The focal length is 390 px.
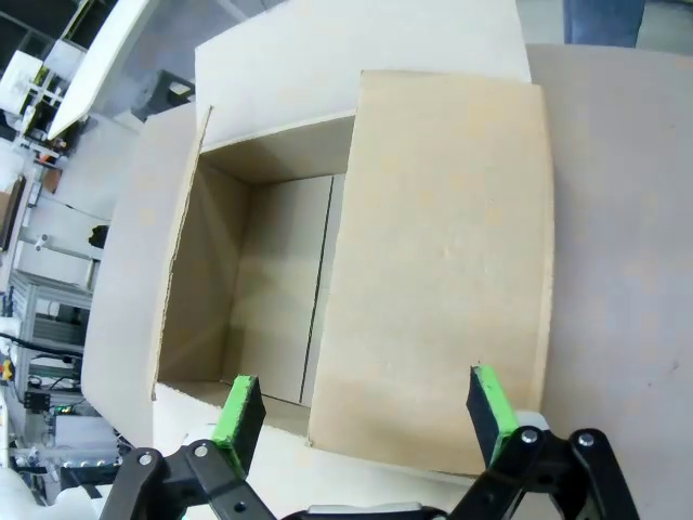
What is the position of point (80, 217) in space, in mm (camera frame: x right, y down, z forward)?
(-2130, -412, 2604)

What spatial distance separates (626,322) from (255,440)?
0.277 m

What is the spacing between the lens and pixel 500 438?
0.321 feet

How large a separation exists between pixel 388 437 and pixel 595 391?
0.177 meters

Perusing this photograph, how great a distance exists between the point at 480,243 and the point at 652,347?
0.180 m

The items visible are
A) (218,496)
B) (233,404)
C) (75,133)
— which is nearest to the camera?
(218,496)

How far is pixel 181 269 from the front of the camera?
1.272 ft

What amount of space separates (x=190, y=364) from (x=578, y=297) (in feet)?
1.265

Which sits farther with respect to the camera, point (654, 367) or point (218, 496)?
point (654, 367)

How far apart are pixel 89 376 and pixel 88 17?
607.6cm

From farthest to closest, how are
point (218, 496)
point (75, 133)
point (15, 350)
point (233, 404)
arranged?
point (75, 133) → point (15, 350) → point (233, 404) → point (218, 496)

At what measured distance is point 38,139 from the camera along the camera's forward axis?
3.116 metres

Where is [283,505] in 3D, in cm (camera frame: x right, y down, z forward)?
(-4.7, 17.3, 24.8)

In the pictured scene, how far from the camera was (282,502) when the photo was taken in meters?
0.249

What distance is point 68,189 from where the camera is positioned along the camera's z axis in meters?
2.960

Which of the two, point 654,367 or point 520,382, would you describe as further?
point 654,367

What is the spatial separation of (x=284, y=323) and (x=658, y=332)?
0.352 m

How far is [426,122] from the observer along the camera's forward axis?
221 mm

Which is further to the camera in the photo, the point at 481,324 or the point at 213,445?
the point at 481,324

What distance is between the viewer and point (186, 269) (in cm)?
39.3

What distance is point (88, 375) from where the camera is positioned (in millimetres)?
631

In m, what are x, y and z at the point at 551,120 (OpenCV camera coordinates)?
(0.187, -0.136, 0.309)

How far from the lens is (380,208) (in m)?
0.219
